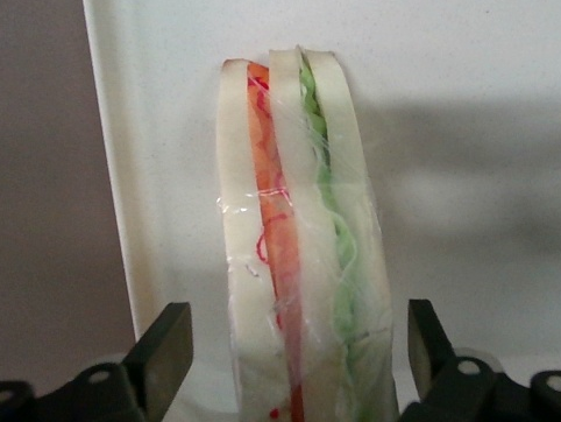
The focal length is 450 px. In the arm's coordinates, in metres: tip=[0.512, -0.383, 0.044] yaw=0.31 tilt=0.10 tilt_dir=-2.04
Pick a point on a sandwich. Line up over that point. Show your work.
Sandwich: pixel (304, 247)
Spot straight below the gripper: (296, 293)
Gap right in the image ≈ 0.006 m
Gap up in the image ≈ 0.029 m
Image right, in the arm's axes = (cos(yaw), sin(yaw)) = (cos(0.31), sin(0.31)) = (0.952, 0.305)
Image up, in the arm's axes = (-sin(yaw), cos(yaw)) = (-0.305, 0.952)
Move = gap right * image right + gap up * image up = 0.006 * (0.952, 0.305) + 0.029 * (-0.305, 0.952) = (-0.003, 0.029) m
Goal = tip + move = (0.512, -0.383) + (-0.003, 0.029) = (0.509, -0.354) m
Length of the move = sqrt((-0.003)^2 + 0.029^2) = 0.029 m
Lined up to begin with (within 0.02 m)? 0.029 >= 0.02, so no
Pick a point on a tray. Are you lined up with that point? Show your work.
Tray: pixel (512, 2)
Spot straight below the gripper: (296, 293)
Gap right in the image ≈ 0.082 m
Gap up in the image ≈ 0.102 m
Image right, in the arm's axes = (cos(yaw), sin(yaw)) = (cos(0.31), sin(0.31)) = (0.952, 0.305)
Image up, in the arm's axes = (-sin(yaw), cos(yaw)) = (-0.305, 0.952)
Move = gap right * image right + gap up * image up = 0.082 * (0.952, 0.305) + 0.102 * (-0.305, 0.952) = (0.047, 0.122) m
Goal = tip + move = (0.512, -0.383) + (0.047, 0.122) = (0.559, -0.261) m
Length of the move = sqrt(0.047^2 + 0.122^2) = 0.131 m
Lined up (within 0.02 m)? 0.131 >= 0.02, so no
